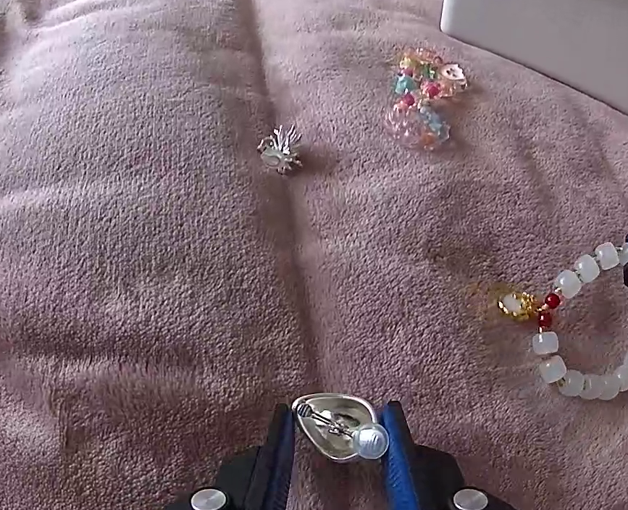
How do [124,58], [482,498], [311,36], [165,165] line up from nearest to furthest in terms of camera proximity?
[482,498]
[165,165]
[124,58]
[311,36]

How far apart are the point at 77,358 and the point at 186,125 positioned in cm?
10.9

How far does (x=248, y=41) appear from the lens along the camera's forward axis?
9.79 inches

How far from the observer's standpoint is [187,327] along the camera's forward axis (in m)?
0.136

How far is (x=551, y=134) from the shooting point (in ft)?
0.702

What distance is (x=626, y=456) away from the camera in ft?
0.414

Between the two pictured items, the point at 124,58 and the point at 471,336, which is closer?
the point at 471,336

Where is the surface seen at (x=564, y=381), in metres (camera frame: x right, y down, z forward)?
(0.092, 0.044, 0.140)

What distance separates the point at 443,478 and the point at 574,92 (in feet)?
0.891

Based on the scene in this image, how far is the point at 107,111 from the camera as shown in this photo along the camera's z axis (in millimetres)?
185

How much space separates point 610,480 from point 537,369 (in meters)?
0.054

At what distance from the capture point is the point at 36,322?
0.427 ft

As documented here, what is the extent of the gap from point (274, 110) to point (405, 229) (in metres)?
0.093

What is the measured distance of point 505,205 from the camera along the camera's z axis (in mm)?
182

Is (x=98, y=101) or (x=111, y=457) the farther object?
(x=98, y=101)

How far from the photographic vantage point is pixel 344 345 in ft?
0.474

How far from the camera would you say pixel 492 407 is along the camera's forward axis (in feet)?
0.440

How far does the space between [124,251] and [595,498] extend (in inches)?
7.50

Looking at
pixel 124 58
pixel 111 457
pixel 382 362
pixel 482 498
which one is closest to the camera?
pixel 482 498

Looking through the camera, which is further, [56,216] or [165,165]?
[165,165]

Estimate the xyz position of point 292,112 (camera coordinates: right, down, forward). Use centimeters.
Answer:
(-1.0, -6.9, 20.9)

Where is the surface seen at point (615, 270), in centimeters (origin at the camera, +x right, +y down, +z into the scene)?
(13.7, 0.3, 17.0)

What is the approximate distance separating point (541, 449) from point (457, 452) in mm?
34
